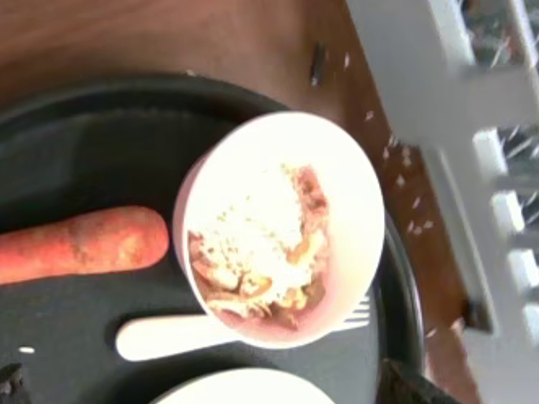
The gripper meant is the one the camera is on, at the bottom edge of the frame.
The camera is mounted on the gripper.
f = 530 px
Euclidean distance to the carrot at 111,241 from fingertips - 164 millimetres.
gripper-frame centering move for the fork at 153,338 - Left: 30 millimetres, down: 122 millimetres.
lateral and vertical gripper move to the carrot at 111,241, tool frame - Left: 46 millimetres, down: 55 millimetres.
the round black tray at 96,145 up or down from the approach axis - Down.
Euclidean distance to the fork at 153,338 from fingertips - 201 millimetres.
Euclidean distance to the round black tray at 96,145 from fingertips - 199 millimetres.
